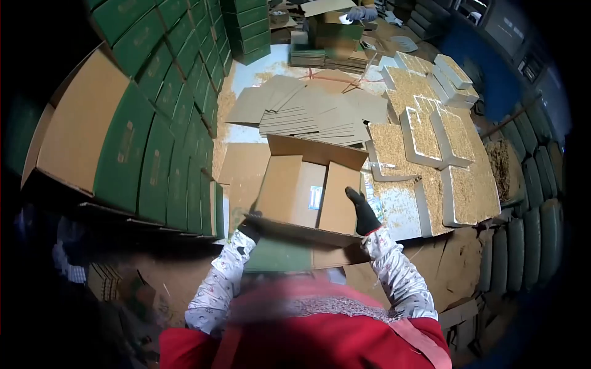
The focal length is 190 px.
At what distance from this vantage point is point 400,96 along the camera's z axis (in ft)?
2.611

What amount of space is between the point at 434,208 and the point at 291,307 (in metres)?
0.680

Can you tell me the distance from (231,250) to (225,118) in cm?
61.8

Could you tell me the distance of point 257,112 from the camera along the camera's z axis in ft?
2.572

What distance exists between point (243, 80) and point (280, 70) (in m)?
0.222

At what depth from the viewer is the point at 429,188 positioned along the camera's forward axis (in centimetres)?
61.9

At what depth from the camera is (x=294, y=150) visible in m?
0.476

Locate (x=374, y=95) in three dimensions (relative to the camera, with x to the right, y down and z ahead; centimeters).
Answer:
(43.8, -43.4, 84.2)

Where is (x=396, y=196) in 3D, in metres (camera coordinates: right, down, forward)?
(0.432, 0.069, 0.681)

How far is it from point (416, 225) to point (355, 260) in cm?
32.8

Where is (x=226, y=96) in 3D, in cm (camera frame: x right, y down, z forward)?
(-31.4, -41.2, 84.9)

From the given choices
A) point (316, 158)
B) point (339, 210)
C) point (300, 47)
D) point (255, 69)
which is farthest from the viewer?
point (255, 69)

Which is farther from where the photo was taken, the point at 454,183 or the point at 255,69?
the point at 255,69

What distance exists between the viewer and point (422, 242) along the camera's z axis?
1.311 metres

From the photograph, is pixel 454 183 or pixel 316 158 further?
pixel 454 183

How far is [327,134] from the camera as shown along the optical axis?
28.09 inches

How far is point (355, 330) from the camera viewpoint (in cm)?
18.0

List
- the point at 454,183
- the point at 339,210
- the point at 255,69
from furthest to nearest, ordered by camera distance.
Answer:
1. the point at 255,69
2. the point at 454,183
3. the point at 339,210

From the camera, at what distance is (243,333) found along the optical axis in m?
0.174

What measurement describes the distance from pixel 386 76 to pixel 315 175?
3.025 feet

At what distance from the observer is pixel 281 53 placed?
101.0cm

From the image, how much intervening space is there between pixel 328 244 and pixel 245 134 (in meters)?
0.560

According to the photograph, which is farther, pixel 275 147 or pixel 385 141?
pixel 385 141
